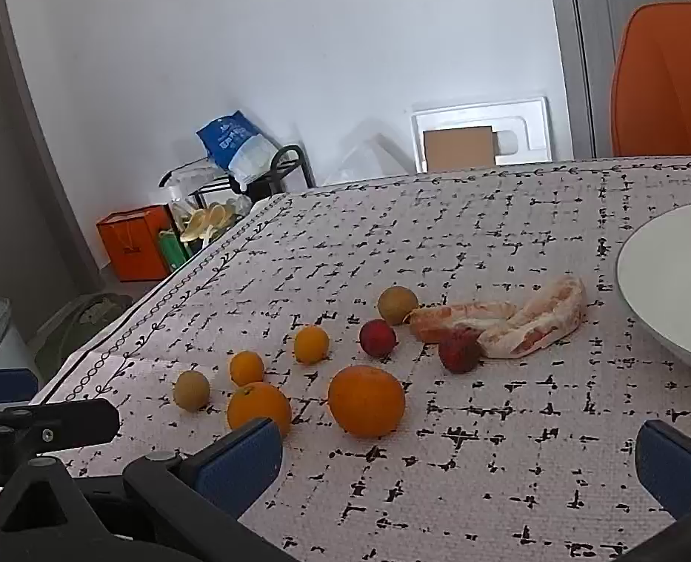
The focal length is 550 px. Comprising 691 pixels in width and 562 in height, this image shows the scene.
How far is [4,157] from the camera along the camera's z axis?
2.286 metres

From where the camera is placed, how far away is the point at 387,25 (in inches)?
68.37

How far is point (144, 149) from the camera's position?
2.440 m

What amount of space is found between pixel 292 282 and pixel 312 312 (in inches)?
2.60

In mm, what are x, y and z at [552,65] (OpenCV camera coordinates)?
(629, -691, 1569)

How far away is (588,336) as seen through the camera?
1.020 feet

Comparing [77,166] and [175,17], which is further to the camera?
[77,166]

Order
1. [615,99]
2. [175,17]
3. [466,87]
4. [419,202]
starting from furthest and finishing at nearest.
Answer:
[175,17]
[466,87]
[615,99]
[419,202]

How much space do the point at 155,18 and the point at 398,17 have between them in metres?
1.084

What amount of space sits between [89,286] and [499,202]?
2.703m

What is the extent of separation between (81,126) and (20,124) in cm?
34.0

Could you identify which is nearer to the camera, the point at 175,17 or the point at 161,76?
the point at 175,17

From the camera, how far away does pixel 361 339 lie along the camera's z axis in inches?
14.12

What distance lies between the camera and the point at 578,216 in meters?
0.444

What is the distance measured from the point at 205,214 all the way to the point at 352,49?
89.7 centimetres

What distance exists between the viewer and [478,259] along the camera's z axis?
42.2 centimetres

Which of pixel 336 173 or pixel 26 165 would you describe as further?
pixel 26 165

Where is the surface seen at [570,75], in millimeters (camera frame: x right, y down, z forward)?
(684, -655, 1553)

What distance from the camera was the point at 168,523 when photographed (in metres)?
0.072

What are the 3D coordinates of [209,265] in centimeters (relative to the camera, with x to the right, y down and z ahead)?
(-14.9, -1.6, 58.8)

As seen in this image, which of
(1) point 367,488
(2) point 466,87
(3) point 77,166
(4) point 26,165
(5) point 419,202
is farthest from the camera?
(3) point 77,166

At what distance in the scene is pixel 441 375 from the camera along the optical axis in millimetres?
324

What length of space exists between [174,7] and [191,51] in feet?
0.693
